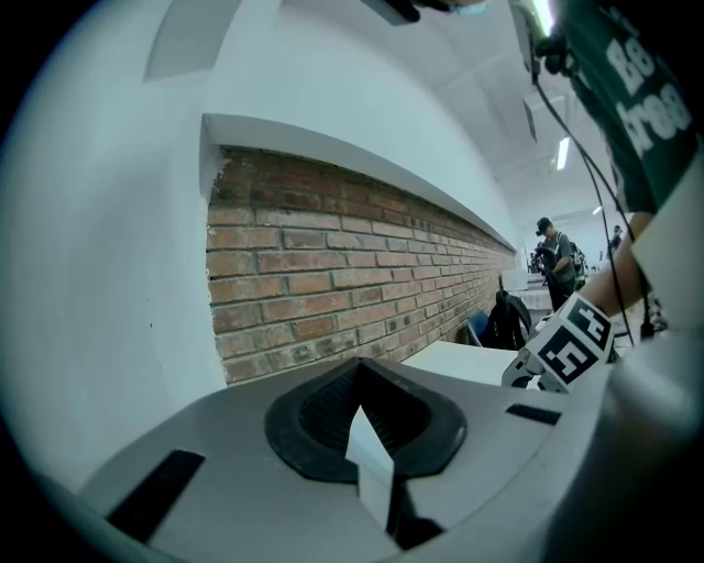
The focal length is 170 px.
Prompt: camera to point (495, 350) longer than camera to point (276, 250)?
Response: Yes.

Prompt: What's the distance to the brick wall at (331, 264) from the camera position?
Response: ~46.1 cm.

Prompt: What depth does the camera see point (239, 286) at?
Response: ~32.6 cm.

